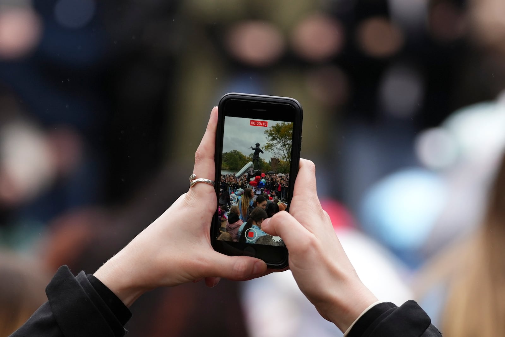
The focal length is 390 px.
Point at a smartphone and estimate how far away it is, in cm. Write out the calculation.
Location: (254, 172)
Edge pixels: (247, 255), (262, 95)
Span in the image = √((262 - 247)² + (255 - 95)²) = 161 px
Actual span ≈ 13.3 cm
Distance from the camera = focal length × actual span / span in the image = 390 × 13.3 / 161 = 32.2 cm
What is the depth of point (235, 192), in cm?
32.1
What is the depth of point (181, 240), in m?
0.291
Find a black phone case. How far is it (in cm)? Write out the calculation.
Location: (250, 248)
Edge pixels: (251, 255), (262, 95)
Span in the image = √((262 - 251)² + (255 - 95)²) = 160 px
Actual span ≈ 13.1 cm
Distance from the camera = focal length × actual span / span in the image = 390 × 13.1 / 160 = 31.9 cm
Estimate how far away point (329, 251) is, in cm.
27.3
